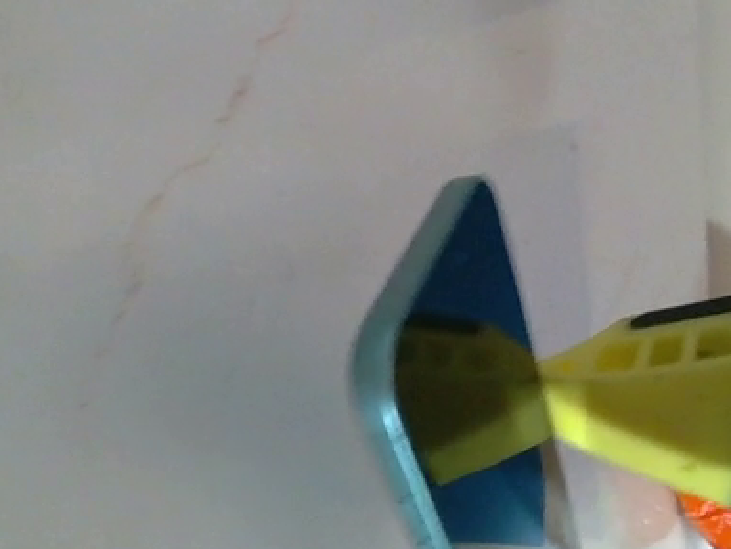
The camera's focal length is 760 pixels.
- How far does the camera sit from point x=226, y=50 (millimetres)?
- around 204 millimetres
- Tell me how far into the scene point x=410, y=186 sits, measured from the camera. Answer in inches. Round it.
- around 11 inches
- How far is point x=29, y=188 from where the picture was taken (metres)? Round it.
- around 0.16 metres
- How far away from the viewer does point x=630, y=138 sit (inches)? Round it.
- around 18 inches
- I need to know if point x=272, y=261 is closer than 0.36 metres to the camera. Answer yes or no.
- yes
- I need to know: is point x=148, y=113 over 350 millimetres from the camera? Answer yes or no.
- no
